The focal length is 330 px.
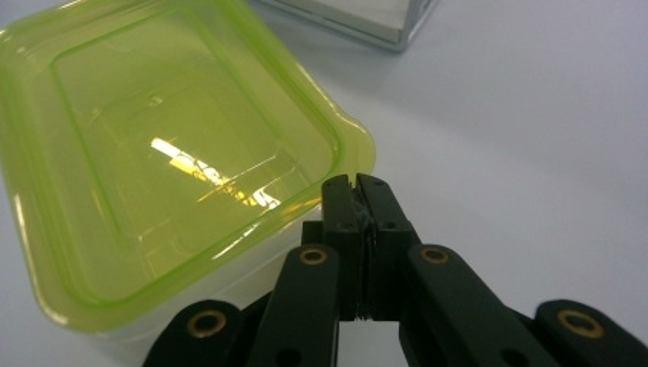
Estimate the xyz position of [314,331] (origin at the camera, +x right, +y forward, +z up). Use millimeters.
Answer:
(-1, 51, -23)

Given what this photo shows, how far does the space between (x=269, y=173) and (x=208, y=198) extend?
33 mm

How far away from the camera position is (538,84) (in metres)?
0.19

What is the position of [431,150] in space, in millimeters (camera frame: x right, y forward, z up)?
(56, 172, 17)

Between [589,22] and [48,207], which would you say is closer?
[48,207]

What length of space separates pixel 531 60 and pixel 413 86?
7.3 centimetres

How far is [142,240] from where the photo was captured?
0.515ft

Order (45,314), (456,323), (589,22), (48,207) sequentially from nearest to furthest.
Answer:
1. (456,323)
2. (45,314)
3. (48,207)
4. (589,22)

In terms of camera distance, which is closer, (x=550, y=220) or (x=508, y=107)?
(x=550, y=220)

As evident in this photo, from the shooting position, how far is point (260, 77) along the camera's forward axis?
20.1 cm

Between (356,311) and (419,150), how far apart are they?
11.3cm

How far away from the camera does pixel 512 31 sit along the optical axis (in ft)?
0.68

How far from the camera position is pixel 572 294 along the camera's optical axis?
0.454 ft

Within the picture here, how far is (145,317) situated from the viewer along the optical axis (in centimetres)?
13.2

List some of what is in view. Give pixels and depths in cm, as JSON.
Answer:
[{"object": "rectangular container", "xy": [168, 153], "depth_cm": 17.9}]

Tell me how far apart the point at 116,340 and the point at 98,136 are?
11.4 cm

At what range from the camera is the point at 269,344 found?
49 millimetres

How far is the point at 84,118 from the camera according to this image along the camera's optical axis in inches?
7.49
